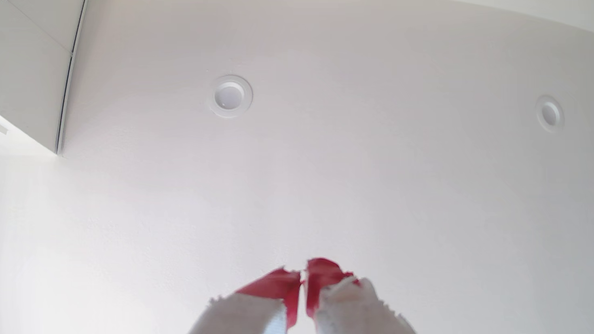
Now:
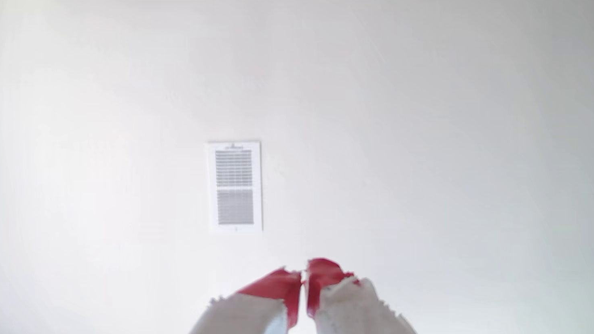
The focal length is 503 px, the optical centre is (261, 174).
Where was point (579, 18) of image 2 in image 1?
[574, 171]
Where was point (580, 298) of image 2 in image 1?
out of view
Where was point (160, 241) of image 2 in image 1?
out of view
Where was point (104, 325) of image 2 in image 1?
out of view
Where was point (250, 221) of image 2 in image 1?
out of view
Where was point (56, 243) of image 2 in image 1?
out of view
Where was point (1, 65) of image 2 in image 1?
[5, 230]
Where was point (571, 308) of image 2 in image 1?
out of view
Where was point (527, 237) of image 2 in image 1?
out of view
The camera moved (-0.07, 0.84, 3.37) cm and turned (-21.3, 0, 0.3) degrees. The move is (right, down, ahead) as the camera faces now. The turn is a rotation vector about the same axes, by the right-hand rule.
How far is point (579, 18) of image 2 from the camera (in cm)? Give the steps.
Same point in image 1: (574, 171)
Lens distortion: too large to triangulate
Estimated depth ≈ 136.0 cm
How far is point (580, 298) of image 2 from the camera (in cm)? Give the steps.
Same point in image 1: out of view, so can't triangulate
Estimated depth ≈ 164.0 cm
